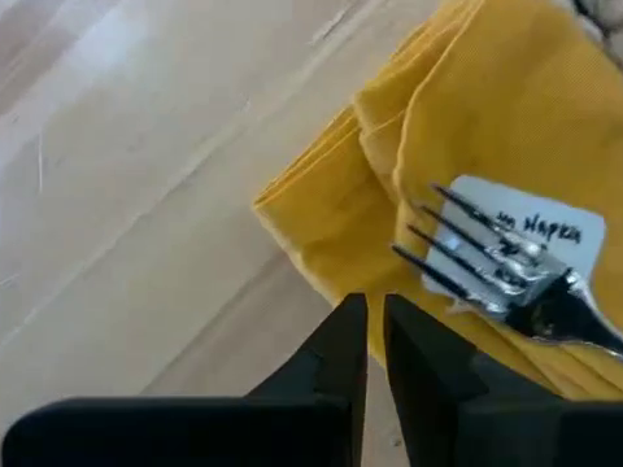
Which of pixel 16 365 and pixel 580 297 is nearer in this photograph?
pixel 580 297

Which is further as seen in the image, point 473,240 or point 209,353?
point 209,353

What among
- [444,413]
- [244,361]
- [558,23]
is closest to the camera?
[444,413]

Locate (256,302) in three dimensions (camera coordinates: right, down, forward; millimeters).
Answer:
(-18, 23, 140)

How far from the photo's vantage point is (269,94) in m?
0.148

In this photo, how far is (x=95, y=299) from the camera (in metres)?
0.147

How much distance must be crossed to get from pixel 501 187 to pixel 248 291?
8.4 centimetres

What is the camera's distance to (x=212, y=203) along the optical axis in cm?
14.6

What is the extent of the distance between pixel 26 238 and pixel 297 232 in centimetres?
10.0

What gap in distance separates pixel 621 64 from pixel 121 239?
17.2 cm

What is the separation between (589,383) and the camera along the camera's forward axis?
11.8 cm

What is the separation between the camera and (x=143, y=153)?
0.493 ft

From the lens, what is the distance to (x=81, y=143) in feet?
0.503

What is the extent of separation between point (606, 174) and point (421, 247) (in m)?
0.057

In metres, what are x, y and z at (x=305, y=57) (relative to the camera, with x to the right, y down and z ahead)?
(-0.002, -0.062, 0.148)

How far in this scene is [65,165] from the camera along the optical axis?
0.153 m

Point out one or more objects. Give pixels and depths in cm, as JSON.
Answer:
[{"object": "fork", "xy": [509, 265], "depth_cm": 11.1}]

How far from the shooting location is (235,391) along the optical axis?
138 millimetres
